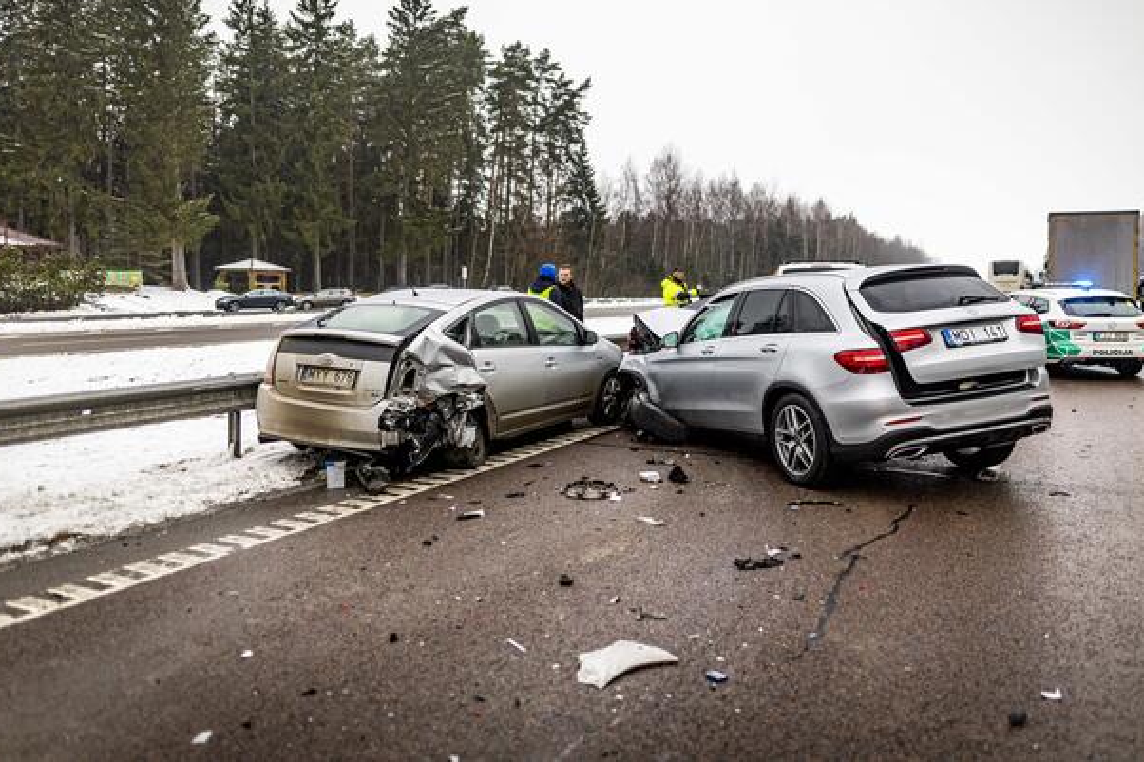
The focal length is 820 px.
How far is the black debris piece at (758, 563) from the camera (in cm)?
479.5
